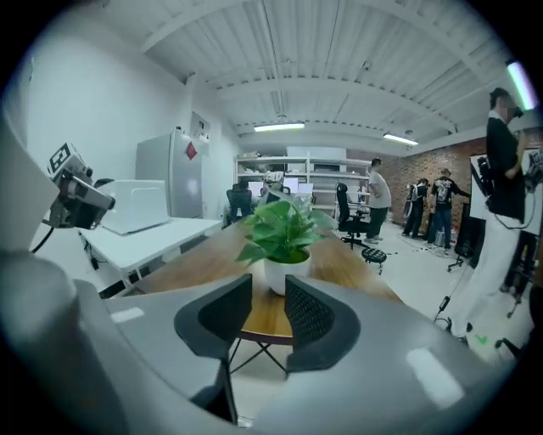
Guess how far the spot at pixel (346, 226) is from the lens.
79.3 inches
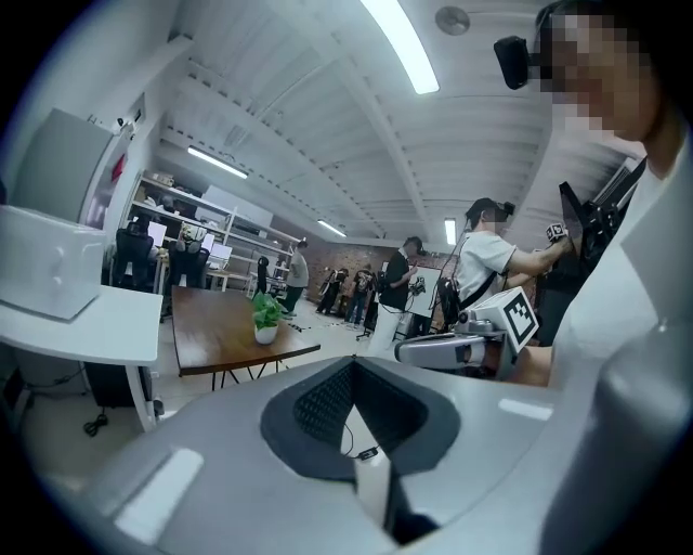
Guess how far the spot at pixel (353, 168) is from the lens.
95.4 inches
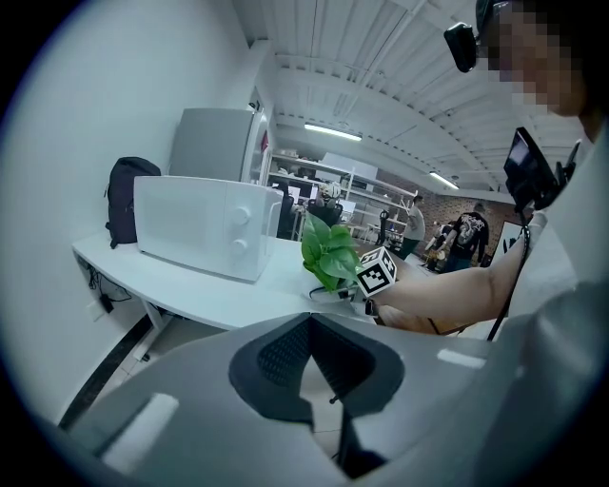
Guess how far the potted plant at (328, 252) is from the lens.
11.1 inches
